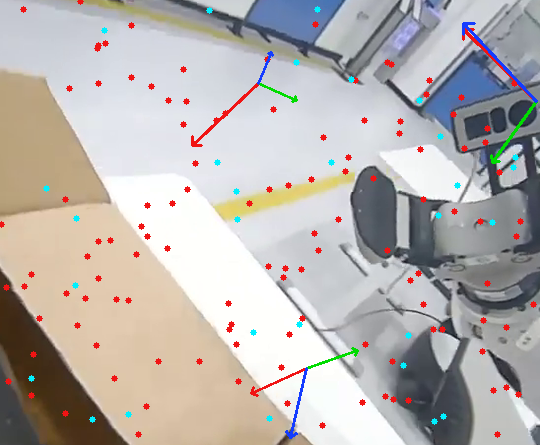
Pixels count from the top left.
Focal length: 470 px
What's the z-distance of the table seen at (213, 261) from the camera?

72 cm

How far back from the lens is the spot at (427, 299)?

267 cm

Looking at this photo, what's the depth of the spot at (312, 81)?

441 cm

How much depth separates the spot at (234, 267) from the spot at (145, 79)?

180 cm

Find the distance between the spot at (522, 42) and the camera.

615 cm

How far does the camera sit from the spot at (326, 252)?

247 cm

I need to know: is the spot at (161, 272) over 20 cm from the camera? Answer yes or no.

yes

